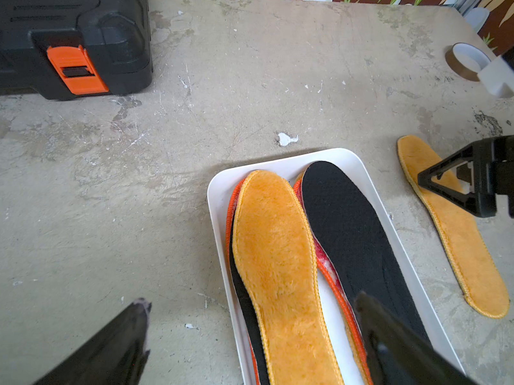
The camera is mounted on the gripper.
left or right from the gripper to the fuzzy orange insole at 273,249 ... right
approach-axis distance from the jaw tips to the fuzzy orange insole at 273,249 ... 0.100 m
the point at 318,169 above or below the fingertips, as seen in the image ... above
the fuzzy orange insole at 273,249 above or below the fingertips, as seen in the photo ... above
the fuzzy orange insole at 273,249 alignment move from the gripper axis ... 0.016 m right and 0.056 m down
